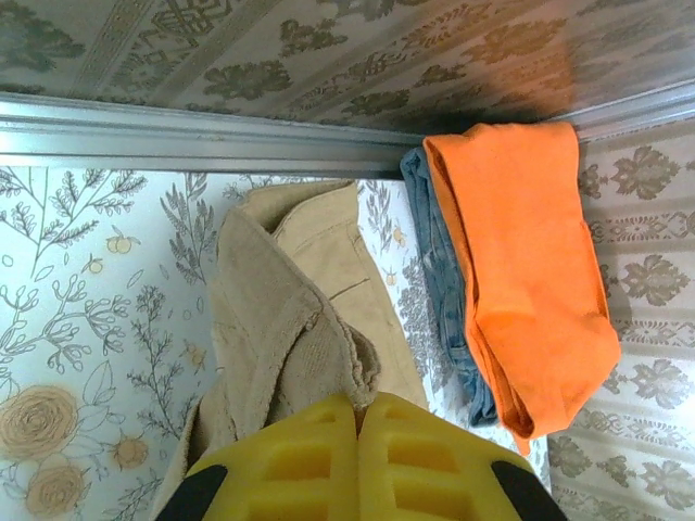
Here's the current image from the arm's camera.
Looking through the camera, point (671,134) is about 0.516 m away.
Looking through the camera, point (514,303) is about 0.451 m away.
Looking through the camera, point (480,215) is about 0.404 m away.
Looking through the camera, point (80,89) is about 0.275 m away.
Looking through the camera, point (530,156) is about 0.500 m away.
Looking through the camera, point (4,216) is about 0.223 m away.
